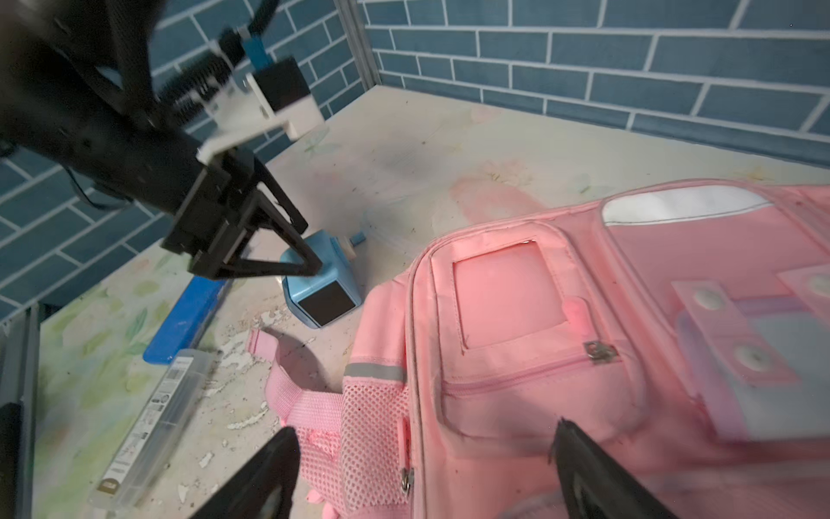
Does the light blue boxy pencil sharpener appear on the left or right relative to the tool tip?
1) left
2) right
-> 1
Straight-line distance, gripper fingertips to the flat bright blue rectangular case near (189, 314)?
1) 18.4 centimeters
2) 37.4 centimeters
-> 2
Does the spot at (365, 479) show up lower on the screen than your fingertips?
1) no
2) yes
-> 2
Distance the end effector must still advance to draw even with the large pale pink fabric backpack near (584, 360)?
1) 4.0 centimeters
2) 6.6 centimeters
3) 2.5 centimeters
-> 2
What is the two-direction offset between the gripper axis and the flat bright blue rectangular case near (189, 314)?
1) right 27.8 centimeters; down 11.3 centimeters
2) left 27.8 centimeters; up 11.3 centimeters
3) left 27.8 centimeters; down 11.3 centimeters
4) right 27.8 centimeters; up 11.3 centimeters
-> 3
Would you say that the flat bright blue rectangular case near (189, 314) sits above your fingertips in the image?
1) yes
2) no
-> 1
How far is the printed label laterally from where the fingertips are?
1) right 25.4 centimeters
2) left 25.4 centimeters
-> 2
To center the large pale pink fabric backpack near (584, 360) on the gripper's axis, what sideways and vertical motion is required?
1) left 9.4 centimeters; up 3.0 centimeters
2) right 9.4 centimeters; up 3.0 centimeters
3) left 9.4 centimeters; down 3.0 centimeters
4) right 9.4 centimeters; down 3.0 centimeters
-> 4
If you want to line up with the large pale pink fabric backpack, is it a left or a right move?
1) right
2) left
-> 1
